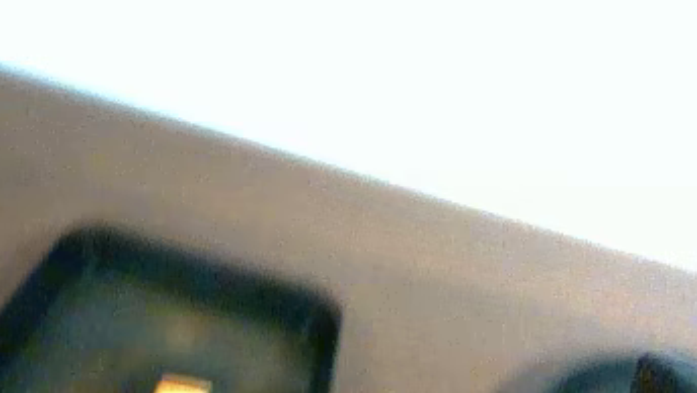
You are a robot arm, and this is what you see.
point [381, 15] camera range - 59.5 centimetres
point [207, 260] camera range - 43.4 centimetres
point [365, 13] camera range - 59.6 centimetres
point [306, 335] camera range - 44.3 centimetres
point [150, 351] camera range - 39.6 centimetres
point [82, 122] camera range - 58.6 centimetres
